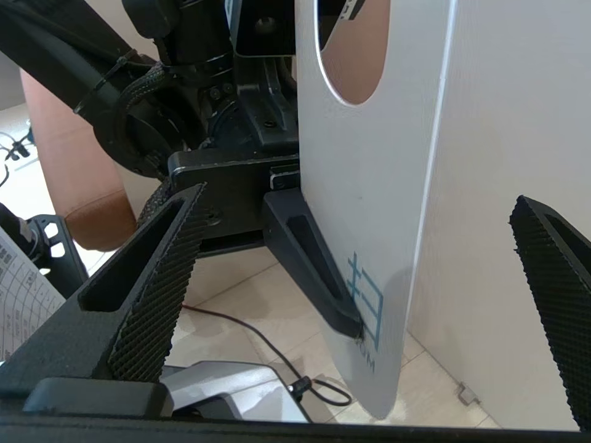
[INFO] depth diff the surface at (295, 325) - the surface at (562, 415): 0.44 meters
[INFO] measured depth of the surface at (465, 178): 0.52 meters
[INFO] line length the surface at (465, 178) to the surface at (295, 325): 0.65 meters
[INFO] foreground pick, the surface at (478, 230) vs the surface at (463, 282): the surface at (478, 230)
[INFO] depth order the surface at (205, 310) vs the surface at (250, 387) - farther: the surface at (205, 310)
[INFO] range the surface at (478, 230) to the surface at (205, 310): 0.82 meters
